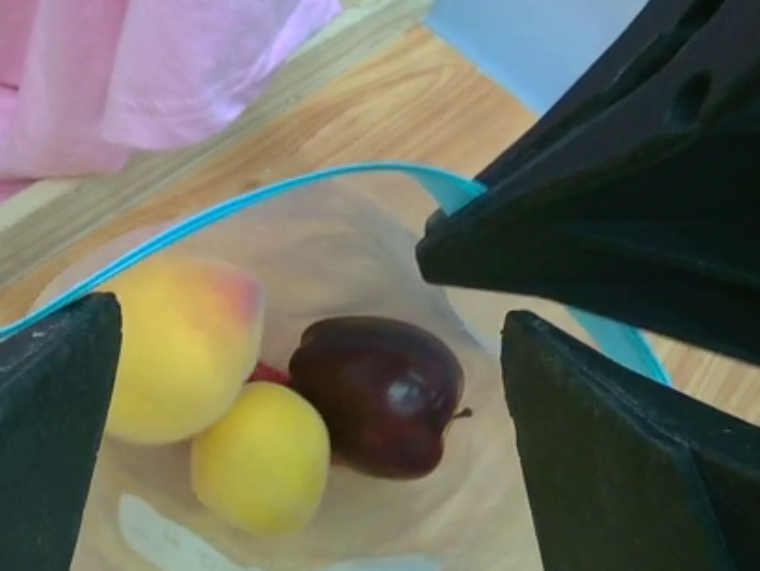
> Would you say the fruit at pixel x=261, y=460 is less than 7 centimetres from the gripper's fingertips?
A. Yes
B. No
B. No
